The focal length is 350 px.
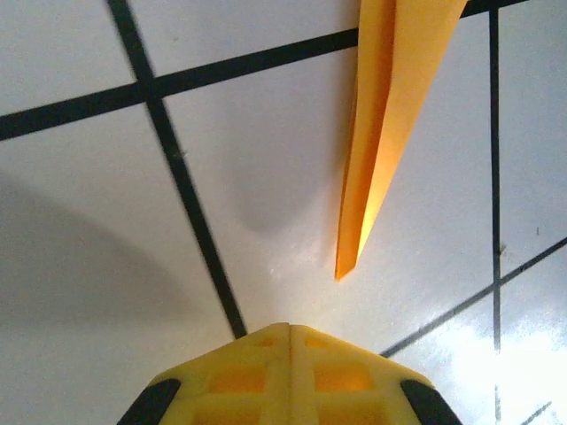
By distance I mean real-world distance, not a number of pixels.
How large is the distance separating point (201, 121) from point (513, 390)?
0.608 feet

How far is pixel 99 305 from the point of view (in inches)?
3.02

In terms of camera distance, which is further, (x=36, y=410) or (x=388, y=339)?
(x=388, y=339)

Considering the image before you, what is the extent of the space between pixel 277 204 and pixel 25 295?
5.7 cm

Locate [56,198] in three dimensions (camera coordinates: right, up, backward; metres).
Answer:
(-0.044, 0.003, -0.068)

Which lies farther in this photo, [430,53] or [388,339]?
[388,339]

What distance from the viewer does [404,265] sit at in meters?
0.113

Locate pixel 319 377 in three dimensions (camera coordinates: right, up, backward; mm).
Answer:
(8, -33, -71)

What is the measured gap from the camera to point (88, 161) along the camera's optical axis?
0.225ft

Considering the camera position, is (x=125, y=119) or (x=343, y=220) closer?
(x=125, y=119)

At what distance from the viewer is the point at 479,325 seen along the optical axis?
13.8 centimetres

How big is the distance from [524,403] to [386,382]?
0.161m

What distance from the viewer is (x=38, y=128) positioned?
0.064 metres

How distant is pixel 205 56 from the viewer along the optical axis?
0.072 meters

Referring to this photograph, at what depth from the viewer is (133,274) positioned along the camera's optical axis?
0.078 m

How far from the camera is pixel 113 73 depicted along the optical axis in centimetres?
6.6

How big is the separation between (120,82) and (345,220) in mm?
62

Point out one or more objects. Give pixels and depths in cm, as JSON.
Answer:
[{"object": "white tiled table", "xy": [266, 177], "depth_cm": 8.5}]
